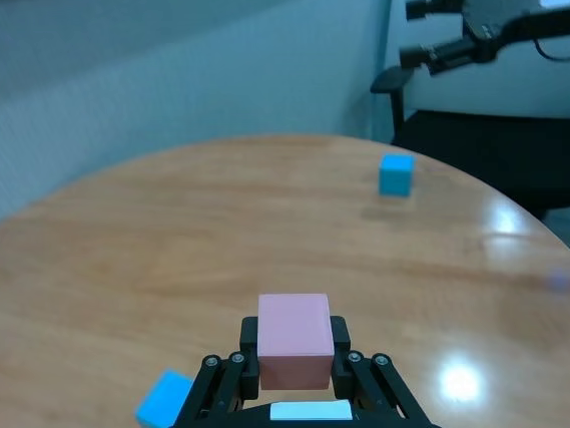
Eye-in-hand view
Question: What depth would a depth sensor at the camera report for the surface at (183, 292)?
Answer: The depth is 12.4in.

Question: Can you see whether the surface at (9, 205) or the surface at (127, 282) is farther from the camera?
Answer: The surface at (9, 205) lies farther out.

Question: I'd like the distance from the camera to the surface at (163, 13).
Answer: Approximately 22.9in.

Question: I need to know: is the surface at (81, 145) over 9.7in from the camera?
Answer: Yes

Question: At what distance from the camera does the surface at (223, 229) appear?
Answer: 15.0in from the camera.

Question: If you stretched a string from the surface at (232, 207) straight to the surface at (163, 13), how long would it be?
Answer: My estimate is 14.2in.

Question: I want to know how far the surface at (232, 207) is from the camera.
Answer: It's roughly 16.1in from the lens.

